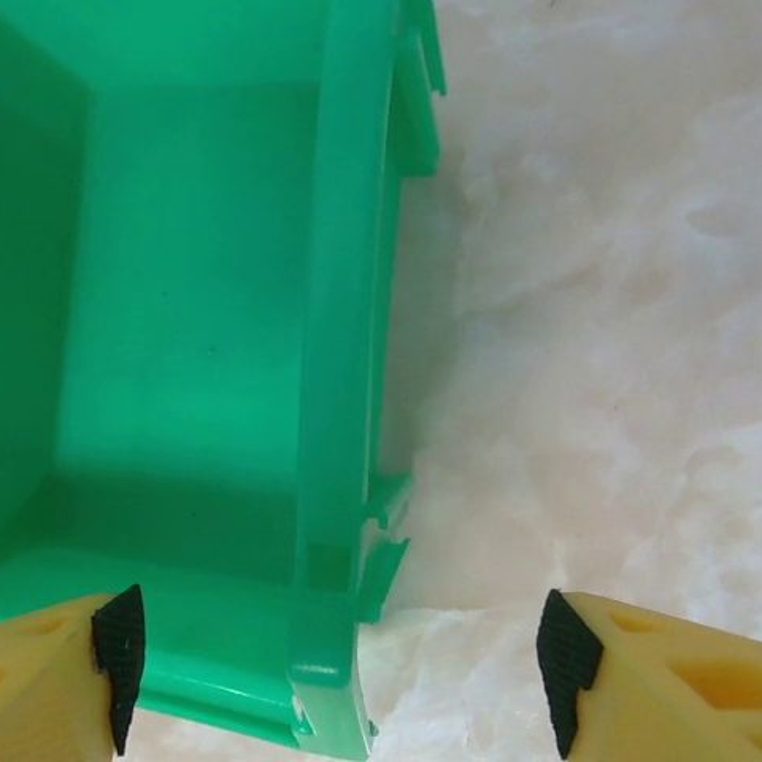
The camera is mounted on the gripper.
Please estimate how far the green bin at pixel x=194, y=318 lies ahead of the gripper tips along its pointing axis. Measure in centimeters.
Roughly 10.6 cm.
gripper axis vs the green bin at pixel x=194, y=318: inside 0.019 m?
No
